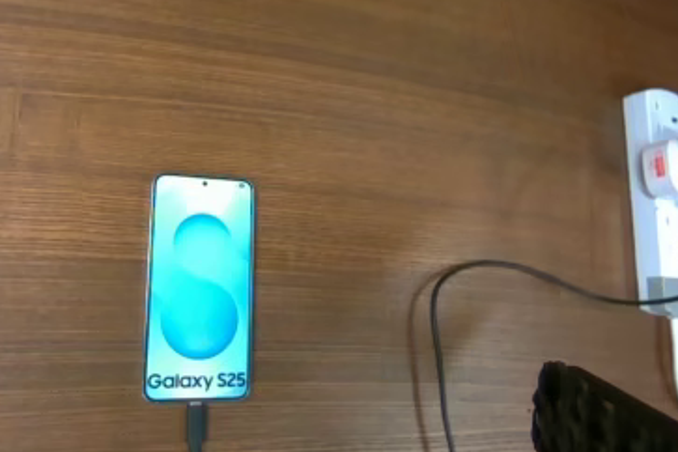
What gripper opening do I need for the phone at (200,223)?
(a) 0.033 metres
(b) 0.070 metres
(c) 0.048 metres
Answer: b
